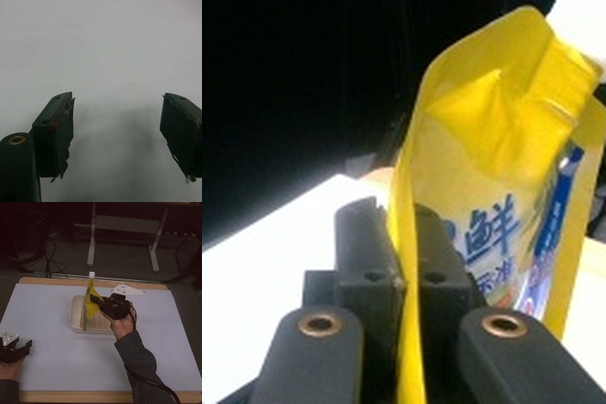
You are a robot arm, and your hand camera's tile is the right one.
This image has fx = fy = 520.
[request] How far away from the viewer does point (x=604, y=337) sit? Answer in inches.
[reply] 15.1 inches
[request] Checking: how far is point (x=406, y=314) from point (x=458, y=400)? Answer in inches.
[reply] 0.6 inches
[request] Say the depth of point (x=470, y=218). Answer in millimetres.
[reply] 156 millimetres
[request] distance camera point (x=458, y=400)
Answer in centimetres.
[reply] 7.8 centimetres
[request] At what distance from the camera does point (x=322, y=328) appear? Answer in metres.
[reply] 0.072 metres
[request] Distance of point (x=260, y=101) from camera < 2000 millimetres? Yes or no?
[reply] Yes
